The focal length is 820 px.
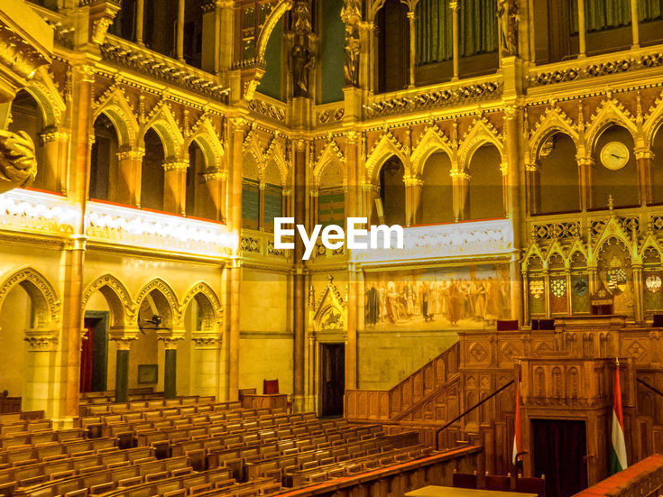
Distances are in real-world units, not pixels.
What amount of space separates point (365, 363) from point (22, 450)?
1041 cm

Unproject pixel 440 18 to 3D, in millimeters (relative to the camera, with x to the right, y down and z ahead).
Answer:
(2916, -6144, 21543)

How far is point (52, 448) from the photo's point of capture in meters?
12.4

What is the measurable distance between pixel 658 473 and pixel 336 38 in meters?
15.8

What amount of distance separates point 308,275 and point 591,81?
883 cm

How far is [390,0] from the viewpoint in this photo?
22588 millimetres

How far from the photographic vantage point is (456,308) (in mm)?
19696

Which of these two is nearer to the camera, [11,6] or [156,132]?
[11,6]

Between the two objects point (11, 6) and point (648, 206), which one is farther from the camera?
point (648, 206)

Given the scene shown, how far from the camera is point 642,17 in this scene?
742 inches

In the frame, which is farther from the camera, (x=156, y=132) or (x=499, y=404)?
(x=156, y=132)

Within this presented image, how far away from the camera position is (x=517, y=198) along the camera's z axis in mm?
19002

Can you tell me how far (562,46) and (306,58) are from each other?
22.6 ft

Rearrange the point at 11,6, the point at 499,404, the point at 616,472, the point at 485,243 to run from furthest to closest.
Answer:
the point at 485,243, the point at 499,404, the point at 616,472, the point at 11,6

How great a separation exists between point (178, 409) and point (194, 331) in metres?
3.26

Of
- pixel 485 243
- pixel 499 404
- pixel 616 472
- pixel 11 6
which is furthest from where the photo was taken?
pixel 485 243

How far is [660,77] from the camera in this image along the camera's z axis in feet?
57.9

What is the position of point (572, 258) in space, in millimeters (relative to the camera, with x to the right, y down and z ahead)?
(5480, 228, 18179)

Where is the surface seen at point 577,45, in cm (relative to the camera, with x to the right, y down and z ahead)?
(610, -504, 1971)

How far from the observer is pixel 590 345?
14251mm

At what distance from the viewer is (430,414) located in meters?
16.8

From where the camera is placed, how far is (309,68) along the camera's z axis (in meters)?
22.4

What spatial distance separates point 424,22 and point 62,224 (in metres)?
10.9
